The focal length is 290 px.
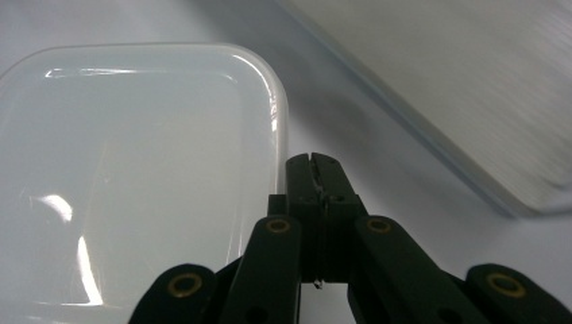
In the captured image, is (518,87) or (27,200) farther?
(27,200)

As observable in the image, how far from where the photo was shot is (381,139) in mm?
167

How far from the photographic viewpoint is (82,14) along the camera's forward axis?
8.32 inches

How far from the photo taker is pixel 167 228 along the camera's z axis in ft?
0.543

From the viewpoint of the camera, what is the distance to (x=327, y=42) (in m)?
0.177

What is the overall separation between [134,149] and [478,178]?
19.4 centimetres

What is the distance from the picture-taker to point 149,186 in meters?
0.172

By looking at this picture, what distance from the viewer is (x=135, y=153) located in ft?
0.587

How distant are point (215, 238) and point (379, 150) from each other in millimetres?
104

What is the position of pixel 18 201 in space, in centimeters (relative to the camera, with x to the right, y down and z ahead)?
(-16.6, 2.5, 18.1)

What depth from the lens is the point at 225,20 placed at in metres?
0.198

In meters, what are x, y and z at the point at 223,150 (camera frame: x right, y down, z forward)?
(-0.037, -0.007, 0.172)

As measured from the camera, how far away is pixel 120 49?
19.8 cm

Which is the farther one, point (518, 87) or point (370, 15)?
point (370, 15)

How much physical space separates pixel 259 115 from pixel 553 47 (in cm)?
16.2

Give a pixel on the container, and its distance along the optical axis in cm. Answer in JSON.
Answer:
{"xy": [136, 182], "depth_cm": 17.4}

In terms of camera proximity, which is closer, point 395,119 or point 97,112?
point 395,119

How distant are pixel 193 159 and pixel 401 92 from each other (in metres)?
0.123
